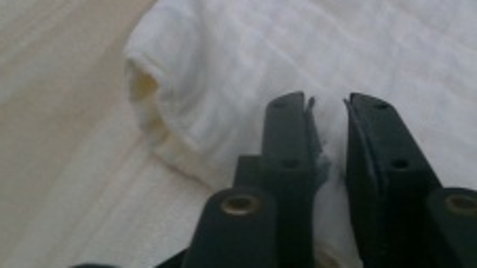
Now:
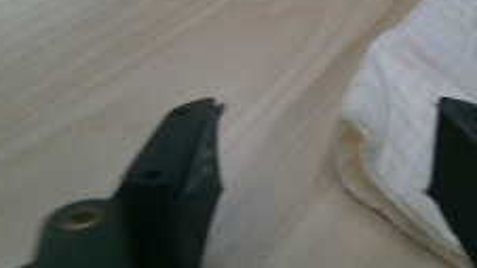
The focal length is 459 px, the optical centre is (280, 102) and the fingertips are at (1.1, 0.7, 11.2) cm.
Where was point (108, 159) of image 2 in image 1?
[14, 167]
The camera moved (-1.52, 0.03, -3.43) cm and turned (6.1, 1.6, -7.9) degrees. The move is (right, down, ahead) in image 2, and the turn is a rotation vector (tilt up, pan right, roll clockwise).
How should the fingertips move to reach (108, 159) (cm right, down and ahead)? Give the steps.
In image 1: (14, 167)
Lens distortion: small
With the camera's turn undone = (14, 167) rotated by (-6.1, -1.6, 7.9) degrees = (-18, 179)
Shift in x = -18 - 108 = -126 px
Pixels from centre = -18 - 280 = -298 px
Depth = (focal length * move right - pixels from centre * move ahead) / shift = (459 * (-1.52) - (-298) * (-3.43)) / (-126) = (-697.68 - 1022.14) / (-126) = -1719.82 / (-126) = 13.6 cm
Right of the camera = (x - centre x) * depth / focal length = (108 - 280) * 13.6 / 459 = -5.1 cm
Down from the camera = (y - centre y) * depth / focal length = (159 - 102) * 13.6 / 459 = 1.7 cm
From the fingertips = (right, down, depth) - fingertips = (-5.1, 1.7, 13.6) - (1.1, 0.7, 11.2) = (-6.2, 1.0, 2.4) cm
Would the fingertips close on that exact spot? no
